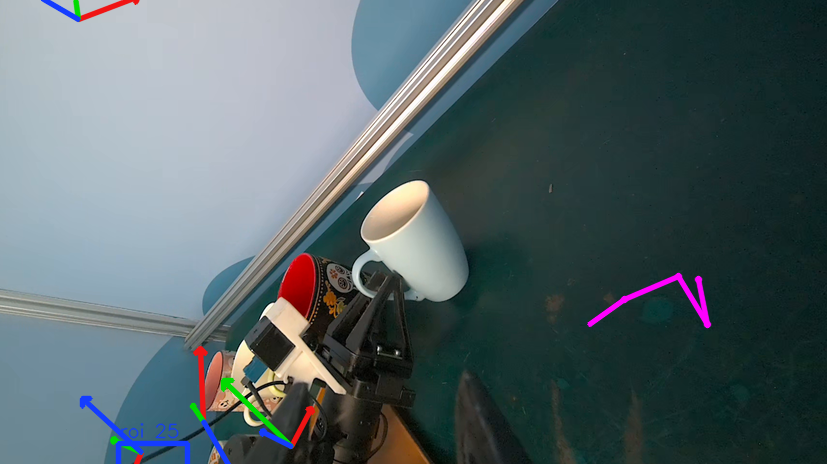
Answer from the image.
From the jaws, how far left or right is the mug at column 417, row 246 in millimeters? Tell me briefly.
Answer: From here, 49 mm to the right.
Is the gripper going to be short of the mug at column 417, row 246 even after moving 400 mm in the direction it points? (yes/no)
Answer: no
